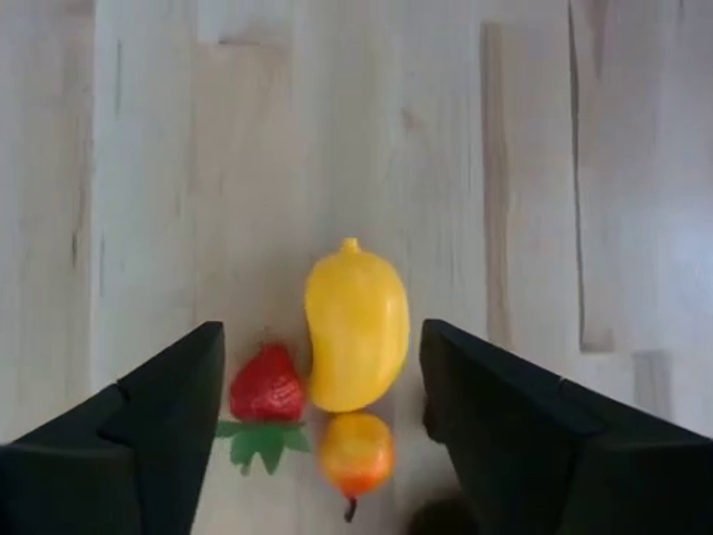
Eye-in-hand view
For the gripper to line itself up with the yellow fruit seen at (x=357, y=327), does it need to move left or right?
Right
Straight-line check: does the small orange fruit seen at (x=357, y=449) lie more than 200 mm from the fingertips? True or false?
False
Express, in the camera's frame, the shift needed to bring the yellow fruit seen at (x=357, y=327) to the location of the strawberry seen at (x=268, y=388): left/right, up/down, forward/back. No need to be exact.
Left by 34 mm, down by 25 mm, forward by 9 mm
